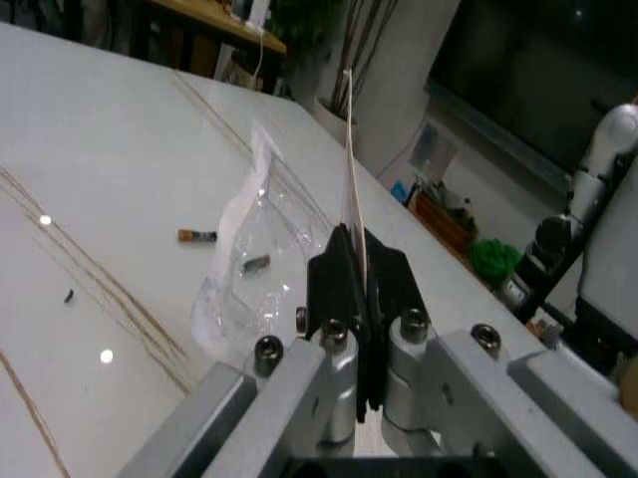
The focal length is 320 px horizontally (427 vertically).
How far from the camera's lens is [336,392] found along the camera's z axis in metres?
0.085

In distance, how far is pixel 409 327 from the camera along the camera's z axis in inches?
3.44

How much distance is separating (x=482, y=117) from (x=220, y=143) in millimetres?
1886

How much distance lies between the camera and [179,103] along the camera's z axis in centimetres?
58.0

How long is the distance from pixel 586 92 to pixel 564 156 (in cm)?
25.0

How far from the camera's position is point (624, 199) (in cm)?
57.6

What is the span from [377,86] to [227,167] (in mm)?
2237

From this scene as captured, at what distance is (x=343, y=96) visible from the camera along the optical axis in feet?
7.989

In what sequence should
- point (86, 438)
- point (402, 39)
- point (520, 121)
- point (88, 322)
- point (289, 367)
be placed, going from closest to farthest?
point (289, 367) → point (86, 438) → point (88, 322) → point (520, 121) → point (402, 39)

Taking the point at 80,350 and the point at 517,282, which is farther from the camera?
the point at 517,282

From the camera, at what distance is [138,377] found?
0.747 ft

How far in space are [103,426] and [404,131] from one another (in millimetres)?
2417

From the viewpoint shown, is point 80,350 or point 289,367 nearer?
point 289,367

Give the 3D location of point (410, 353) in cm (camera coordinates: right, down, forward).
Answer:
(2.5, 2.2, 8.6)

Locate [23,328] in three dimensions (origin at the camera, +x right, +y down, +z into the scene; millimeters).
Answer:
(-196, 43, 216)

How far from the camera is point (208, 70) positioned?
9.335 feet

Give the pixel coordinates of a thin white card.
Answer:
[352,189]

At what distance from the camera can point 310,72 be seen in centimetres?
294.8
